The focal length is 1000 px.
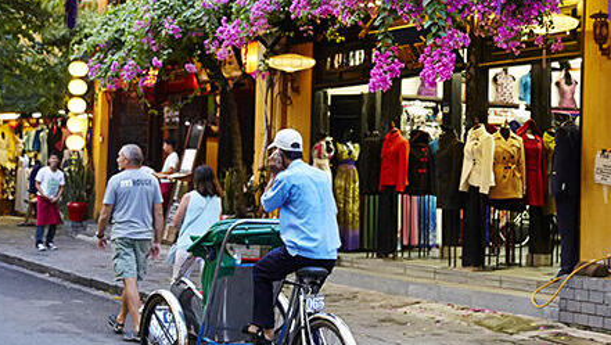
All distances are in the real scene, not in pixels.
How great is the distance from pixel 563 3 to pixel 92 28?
1159cm

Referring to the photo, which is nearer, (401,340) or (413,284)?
(401,340)

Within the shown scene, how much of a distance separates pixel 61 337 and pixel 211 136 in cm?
1126

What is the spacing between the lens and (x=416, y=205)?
16.1 metres

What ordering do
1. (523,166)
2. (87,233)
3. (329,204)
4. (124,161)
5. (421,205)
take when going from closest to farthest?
(329,204)
(124,161)
(523,166)
(421,205)
(87,233)

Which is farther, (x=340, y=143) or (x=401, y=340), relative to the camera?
(x=340, y=143)

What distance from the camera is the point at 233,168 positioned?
60.9 feet

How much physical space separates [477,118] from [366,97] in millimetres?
3562

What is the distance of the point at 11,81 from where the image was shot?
25593 millimetres

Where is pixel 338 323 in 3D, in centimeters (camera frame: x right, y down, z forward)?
(22, 97, 646)

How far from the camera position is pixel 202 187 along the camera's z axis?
10.0 metres

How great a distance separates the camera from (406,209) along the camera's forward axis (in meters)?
16.1

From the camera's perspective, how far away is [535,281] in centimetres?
1232

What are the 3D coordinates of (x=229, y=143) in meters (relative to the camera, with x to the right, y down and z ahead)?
(-1.56, -0.60, 20.61)

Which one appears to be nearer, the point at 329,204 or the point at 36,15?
the point at 329,204

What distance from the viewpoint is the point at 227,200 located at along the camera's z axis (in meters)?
18.4

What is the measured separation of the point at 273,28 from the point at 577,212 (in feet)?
20.5

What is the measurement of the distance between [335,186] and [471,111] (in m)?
3.37

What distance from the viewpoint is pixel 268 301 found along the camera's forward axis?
7.01 m

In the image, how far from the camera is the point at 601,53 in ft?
37.9

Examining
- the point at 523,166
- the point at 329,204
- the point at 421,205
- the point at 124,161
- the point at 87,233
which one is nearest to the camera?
the point at 329,204

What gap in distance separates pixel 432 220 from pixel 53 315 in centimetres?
671

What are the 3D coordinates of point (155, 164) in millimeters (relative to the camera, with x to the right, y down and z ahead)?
(-3665, -207, 24655)
